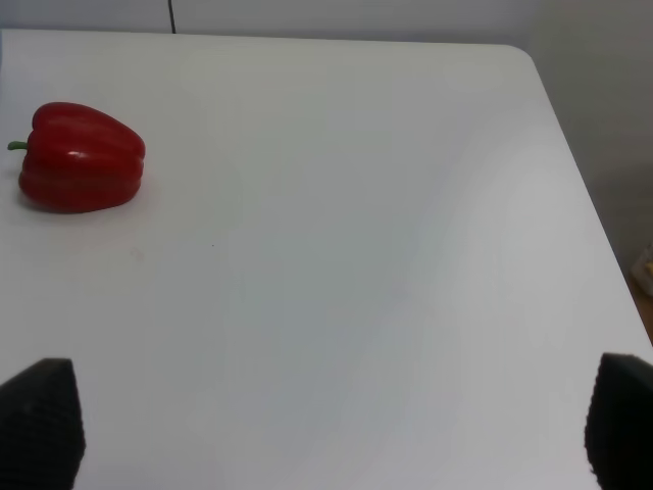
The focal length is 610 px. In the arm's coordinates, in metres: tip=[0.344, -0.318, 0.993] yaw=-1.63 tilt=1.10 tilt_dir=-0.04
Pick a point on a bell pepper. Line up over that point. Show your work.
Bell pepper: at (83, 157)
Going straight down, the gripper lands: below the image
Error right in the image ≈ -0.187 m
Error up in the image ≈ 0.293 m
Image right, in the arm's axes = (cos(yaw), sin(yaw)) = (cos(-1.63), sin(-1.63)) = (-0.059, -0.998)
Image up, in the arm's axes = (-sin(yaw), cos(yaw)) = (0.998, -0.059)
Move = error right × image right + error up × image up = -0.187 × (-0.059, -0.998) + 0.293 × (0.998, -0.059) = (0.303, 0.169) m
New position = tip + move = (0.344, -0.318) + (0.303, 0.169) = (0.647, -0.149) m
Length of the move = √(0.303² + 0.169²) = 0.347 m
Lined up already (within 0.02 m)? 0.347 ≥ 0.02, so no
